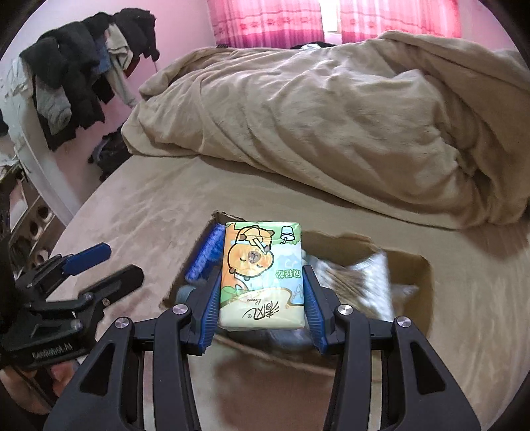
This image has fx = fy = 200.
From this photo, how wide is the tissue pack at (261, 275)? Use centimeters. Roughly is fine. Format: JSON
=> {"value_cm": 4}
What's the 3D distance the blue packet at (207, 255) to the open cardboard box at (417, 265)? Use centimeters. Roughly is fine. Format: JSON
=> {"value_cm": 23}
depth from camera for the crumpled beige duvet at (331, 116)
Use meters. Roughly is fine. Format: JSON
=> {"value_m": 0.26}
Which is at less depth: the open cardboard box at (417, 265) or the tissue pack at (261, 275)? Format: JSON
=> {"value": "tissue pack"}
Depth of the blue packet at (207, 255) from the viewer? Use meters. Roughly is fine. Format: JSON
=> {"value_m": 0.21}
